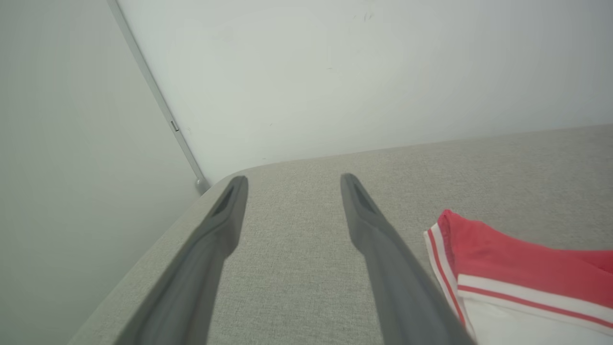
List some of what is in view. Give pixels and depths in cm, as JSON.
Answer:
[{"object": "thin grey strip", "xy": [158, 96], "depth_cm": 75.3}]

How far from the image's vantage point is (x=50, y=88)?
488mm

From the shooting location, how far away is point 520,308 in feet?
0.55

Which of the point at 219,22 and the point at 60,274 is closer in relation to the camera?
the point at 60,274

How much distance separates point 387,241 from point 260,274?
233 mm

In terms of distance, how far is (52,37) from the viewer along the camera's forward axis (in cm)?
49.6

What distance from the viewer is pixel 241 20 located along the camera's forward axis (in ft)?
1.97

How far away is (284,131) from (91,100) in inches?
19.83

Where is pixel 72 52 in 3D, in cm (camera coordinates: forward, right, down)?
(53.3, -56.6, -27.3)

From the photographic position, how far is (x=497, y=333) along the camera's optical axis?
16.2 cm

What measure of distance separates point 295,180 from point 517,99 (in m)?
0.55

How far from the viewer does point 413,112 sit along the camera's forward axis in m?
0.60

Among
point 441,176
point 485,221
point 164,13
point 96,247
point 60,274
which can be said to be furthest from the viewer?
point 164,13

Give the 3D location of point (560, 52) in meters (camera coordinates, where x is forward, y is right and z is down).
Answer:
(0.466, 0.546, -0.242)

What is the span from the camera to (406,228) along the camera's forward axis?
268 mm

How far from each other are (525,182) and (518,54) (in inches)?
15.26

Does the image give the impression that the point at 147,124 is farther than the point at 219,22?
Yes

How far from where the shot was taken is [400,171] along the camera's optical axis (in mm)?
376
